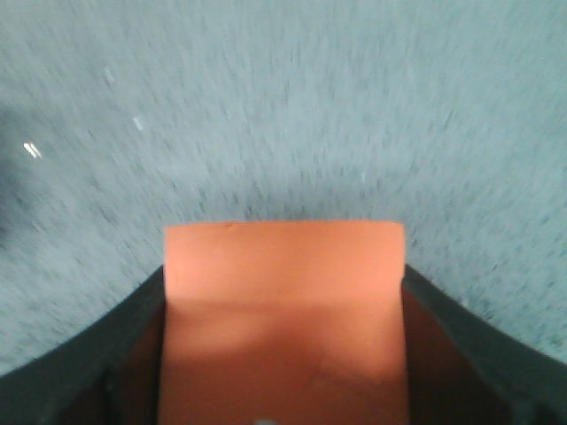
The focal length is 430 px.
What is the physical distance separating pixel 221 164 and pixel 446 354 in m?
0.163

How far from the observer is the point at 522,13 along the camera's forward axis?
0.938 feet

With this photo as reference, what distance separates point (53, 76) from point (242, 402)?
20.7cm

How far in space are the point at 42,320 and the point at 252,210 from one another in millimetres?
104

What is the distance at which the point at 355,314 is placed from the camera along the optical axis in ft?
0.326

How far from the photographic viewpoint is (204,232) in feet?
0.332

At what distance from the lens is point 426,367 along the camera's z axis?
0.291 feet

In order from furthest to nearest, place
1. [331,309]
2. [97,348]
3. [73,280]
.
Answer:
[73,280] > [331,309] > [97,348]

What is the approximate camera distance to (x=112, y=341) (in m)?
0.079

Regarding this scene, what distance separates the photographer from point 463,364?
7.5 centimetres

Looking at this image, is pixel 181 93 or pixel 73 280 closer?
pixel 73 280

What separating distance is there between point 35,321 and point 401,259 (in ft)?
0.540

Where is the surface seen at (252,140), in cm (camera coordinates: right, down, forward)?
(-1.7, -2.8, 23.2)

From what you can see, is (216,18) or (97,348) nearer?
(97,348)

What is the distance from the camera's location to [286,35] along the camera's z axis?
10.16 inches

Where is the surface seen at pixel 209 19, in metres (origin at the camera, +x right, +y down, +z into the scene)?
(-0.044, -0.101, 0.256)

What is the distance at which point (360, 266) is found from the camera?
102mm

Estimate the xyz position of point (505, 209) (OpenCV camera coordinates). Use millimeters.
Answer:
(118, 9, 234)

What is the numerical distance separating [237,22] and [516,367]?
23.5cm

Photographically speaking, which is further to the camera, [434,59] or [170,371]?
[434,59]

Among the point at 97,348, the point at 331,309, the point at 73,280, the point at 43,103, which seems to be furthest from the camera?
the point at 43,103

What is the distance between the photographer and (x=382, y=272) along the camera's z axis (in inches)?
4.03

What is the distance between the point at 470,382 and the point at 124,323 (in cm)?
6.4
